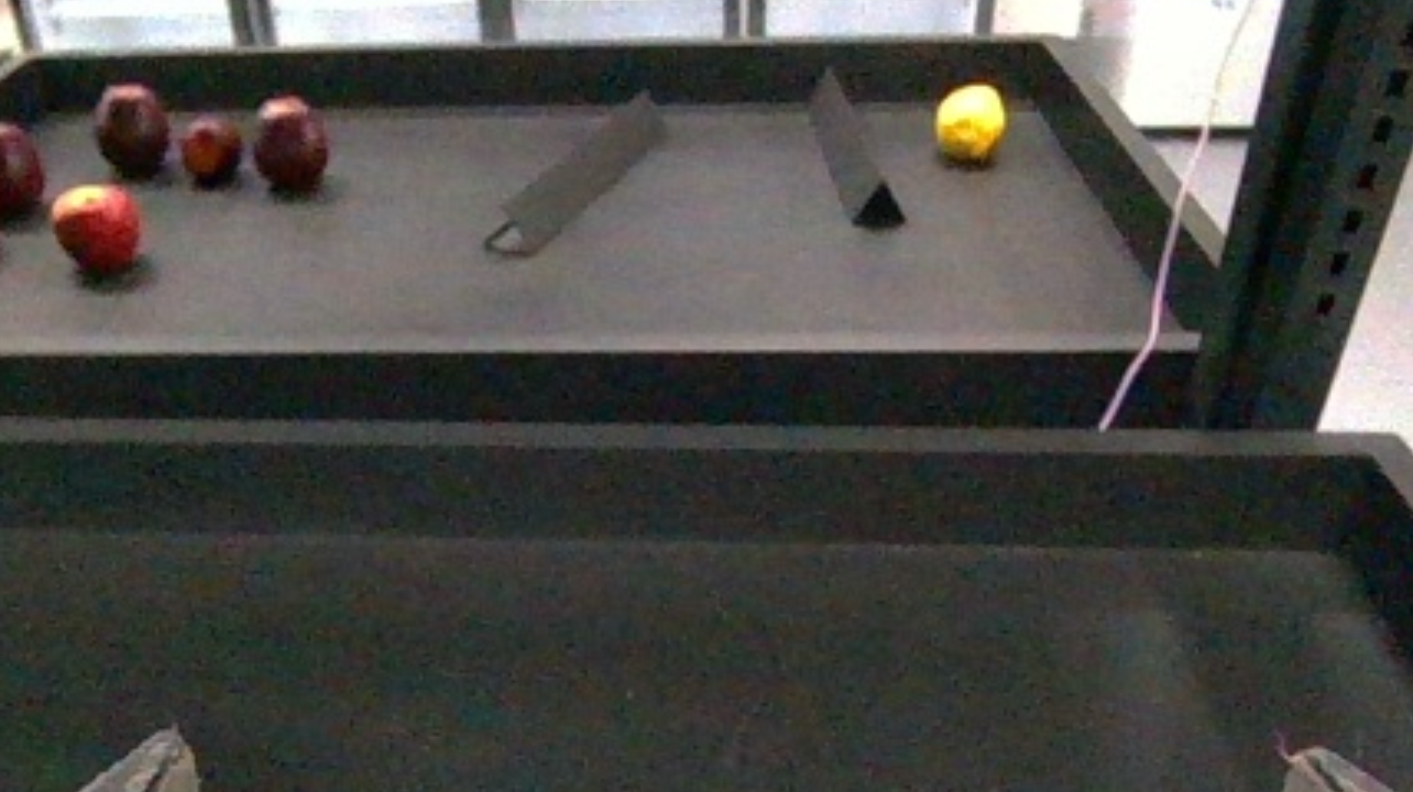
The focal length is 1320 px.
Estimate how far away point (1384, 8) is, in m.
0.67
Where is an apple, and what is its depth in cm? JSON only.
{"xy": [94, 219], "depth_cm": 115.7}
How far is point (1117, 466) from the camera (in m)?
0.78
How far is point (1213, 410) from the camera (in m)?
0.85
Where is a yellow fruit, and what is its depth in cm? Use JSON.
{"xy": [975, 117], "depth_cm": 133.3}
